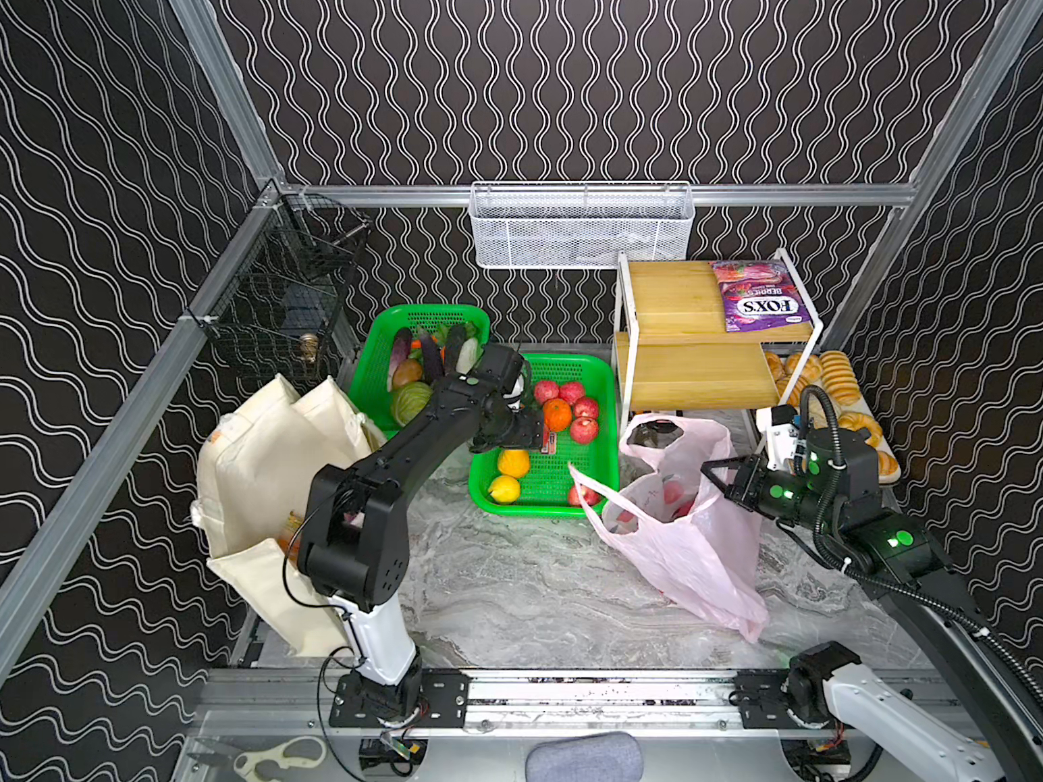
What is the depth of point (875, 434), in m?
1.014
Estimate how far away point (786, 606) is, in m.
0.852
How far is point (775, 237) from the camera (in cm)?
103.9
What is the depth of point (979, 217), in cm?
82.2
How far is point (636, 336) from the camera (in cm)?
76.8
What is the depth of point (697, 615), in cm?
80.0
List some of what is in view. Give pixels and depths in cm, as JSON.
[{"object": "purple eggplant", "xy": [402, 348], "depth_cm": 117.3}, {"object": "orange tangerine", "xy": [558, 412], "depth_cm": 103.0}, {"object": "purple Fox's berries candy bag", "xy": [757, 295], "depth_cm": 79.8}, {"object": "yellow lemon", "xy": [504, 488], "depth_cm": 92.9}, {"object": "white wooden two-tier shelf", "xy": [690, 337], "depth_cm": 79.0}]
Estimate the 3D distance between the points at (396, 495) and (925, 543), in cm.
52.1
